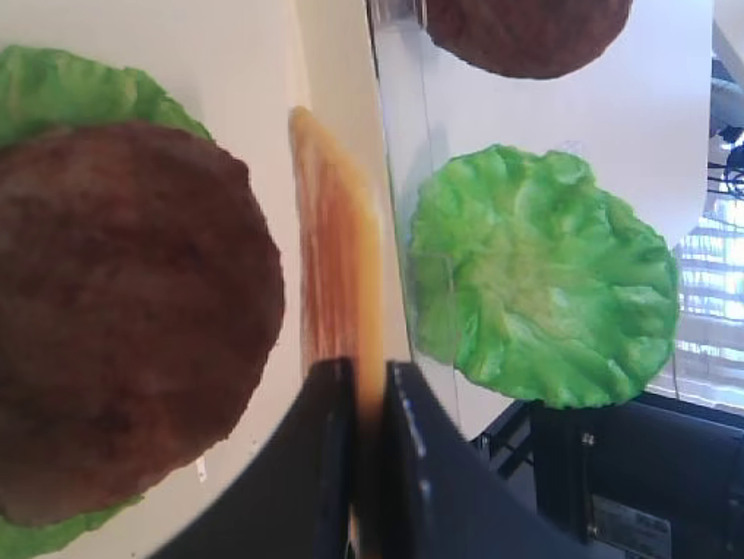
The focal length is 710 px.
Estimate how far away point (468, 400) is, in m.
0.365
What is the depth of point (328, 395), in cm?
10.2
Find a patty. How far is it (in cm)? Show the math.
Pixel: (88, 293)
Endpoints: (88, 128), (88, 511)
Size in the image = 511 - 128 = 383 px
Physical size: about 8.4 cm
Depth = focal length * physical size / size in the image = 710 * 8.4 / 383 = 15.6 cm
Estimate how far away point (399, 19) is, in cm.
28.7
